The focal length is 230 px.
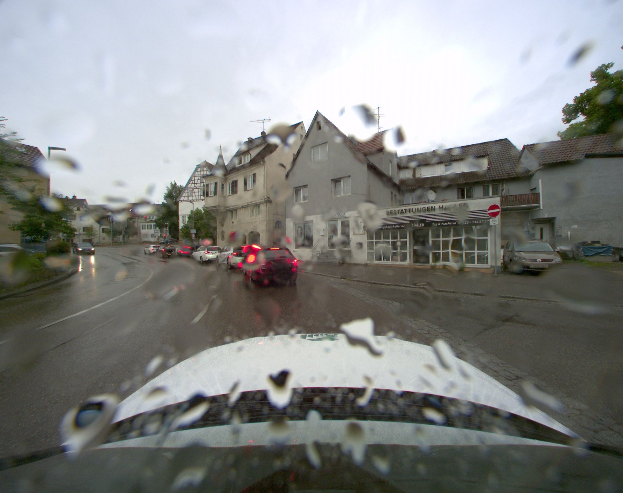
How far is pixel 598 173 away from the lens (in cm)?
1656

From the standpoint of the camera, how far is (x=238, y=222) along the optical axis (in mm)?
25208

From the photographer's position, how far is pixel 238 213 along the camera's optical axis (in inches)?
994

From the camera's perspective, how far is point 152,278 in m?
11.7

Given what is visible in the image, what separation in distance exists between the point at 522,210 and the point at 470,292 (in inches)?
709

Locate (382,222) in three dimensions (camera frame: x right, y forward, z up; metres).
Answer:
(4.35, 15.21, 1.43)

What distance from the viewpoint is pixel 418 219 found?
1328 cm

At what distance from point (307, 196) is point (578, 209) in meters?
20.1

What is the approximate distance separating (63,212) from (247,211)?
13.0 metres

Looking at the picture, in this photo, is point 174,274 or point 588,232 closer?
point 174,274

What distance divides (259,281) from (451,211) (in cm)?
1104

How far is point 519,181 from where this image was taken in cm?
1952

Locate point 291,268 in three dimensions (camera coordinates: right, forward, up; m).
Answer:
(-0.86, 8.36, -0.84)

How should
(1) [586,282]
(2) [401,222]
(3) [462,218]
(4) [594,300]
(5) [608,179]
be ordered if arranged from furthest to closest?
(5) [608,179] → (2) [401,222] → (3) [462,218] → (1) [586,282] → (4) [594,300]

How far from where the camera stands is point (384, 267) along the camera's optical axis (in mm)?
14495

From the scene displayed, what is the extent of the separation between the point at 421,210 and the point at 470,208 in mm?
2421

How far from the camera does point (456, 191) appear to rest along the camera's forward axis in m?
21.6

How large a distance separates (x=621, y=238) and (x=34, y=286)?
33.4m

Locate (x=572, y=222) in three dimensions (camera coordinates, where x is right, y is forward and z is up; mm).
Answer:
(18953, 17242, 1675)

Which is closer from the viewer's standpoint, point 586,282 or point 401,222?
point 586,282

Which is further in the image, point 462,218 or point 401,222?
point 401,222

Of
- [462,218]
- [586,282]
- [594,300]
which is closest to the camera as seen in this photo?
[594,300]

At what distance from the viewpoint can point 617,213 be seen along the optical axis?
16109 millimetres
